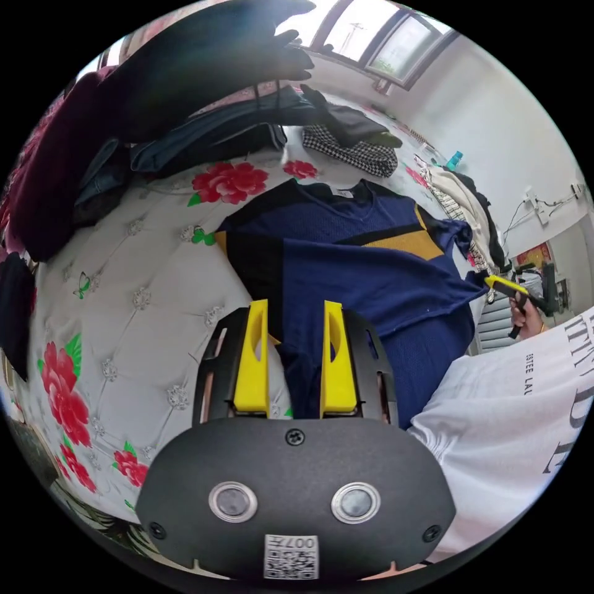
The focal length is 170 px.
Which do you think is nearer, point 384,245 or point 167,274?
point 167,274

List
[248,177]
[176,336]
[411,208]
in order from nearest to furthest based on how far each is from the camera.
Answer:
[176,336] < [248,177] < [411,208]

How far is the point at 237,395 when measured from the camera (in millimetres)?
64

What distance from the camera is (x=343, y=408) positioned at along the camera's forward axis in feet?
0.203

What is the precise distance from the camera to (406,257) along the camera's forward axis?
13.42 inches

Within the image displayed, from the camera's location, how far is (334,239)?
0.311 meters

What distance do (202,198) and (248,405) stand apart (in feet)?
1.186

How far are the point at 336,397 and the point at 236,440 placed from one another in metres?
0.042

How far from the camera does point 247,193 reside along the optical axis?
0.980 feet

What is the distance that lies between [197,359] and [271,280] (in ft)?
0.503

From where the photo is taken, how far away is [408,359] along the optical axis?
282 millimetres

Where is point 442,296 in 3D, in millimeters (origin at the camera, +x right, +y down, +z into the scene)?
(363, -16, 351)

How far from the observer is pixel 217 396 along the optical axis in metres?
0.062

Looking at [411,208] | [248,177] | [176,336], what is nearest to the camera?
[176,336]

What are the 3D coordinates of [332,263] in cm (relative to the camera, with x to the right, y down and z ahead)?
(5.7, -6.6, 28.6)

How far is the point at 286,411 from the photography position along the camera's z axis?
0.723 feet

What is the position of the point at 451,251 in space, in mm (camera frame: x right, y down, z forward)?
(517, -171, 437)

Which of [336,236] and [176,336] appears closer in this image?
[176,336]

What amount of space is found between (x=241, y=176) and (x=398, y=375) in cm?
50.6

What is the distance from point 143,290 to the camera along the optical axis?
207mm

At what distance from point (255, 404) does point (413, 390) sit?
341mm

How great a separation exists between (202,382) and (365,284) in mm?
288

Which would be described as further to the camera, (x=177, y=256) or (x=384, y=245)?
(x=384, y=245)
